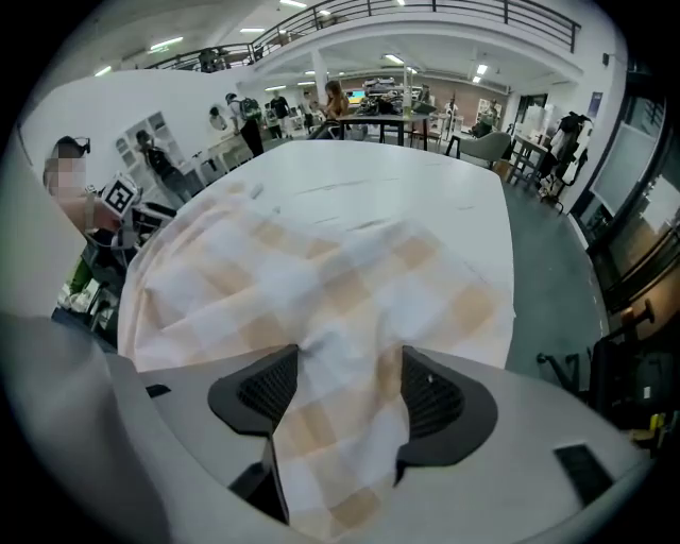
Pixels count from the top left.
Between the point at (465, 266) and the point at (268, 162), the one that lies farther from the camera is the point at (268, 162).
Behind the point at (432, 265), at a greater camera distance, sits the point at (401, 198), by 6.7 cm.
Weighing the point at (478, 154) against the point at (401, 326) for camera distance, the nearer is the point at (401, 326).
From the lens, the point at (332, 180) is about 26.2 cm away.
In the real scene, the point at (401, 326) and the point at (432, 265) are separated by 6.8 cm, point to point.
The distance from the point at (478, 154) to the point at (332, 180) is 144.1 cm.
